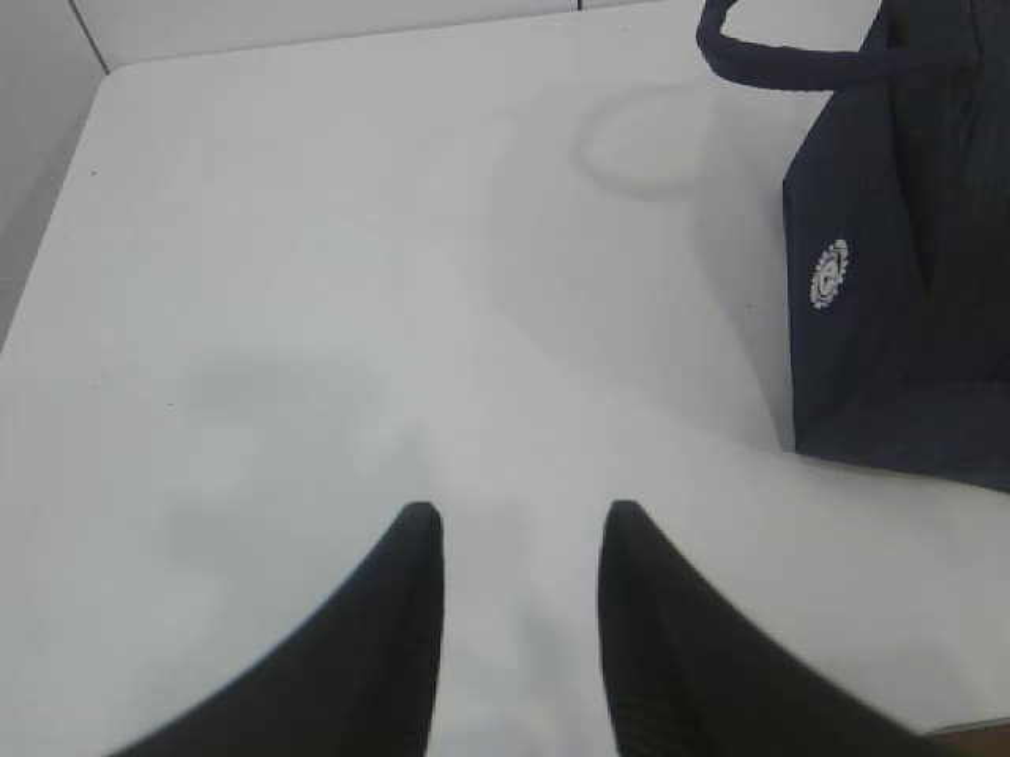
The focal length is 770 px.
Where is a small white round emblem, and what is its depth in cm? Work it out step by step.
Location: (829, 273)
Endpoints: (817, 309), (841, 239)
Apparent size = sqrt((841 - 817)^2 + (309 - 239)^2) = 74 px
True size: about 3.4 cm
Depth = focal length * true size / apparent size = 770 * 3.4 / 74 = 35.4 cm
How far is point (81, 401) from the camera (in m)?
0.44
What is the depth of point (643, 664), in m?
0.09
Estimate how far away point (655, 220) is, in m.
0.50
